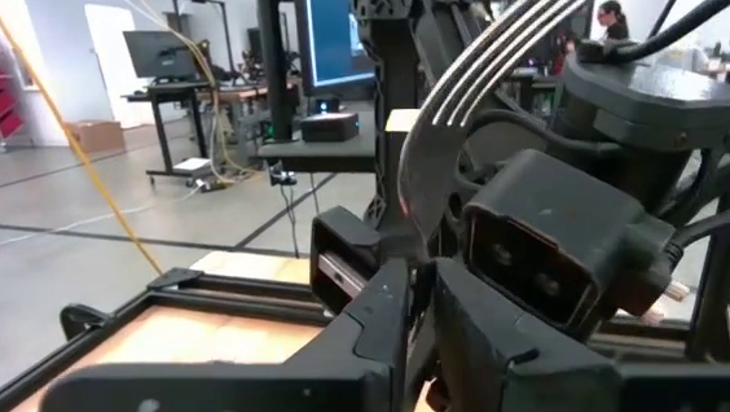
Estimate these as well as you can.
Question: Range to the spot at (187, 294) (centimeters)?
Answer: 63.8 cm.

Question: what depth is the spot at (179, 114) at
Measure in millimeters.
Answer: 5213 mm.

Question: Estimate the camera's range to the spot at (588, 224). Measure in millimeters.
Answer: 127 mm.

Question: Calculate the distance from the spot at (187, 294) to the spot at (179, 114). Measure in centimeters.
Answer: 514.4 cm.

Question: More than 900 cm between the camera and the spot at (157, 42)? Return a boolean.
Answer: False

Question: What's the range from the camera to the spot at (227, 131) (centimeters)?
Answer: 507.2 cm.

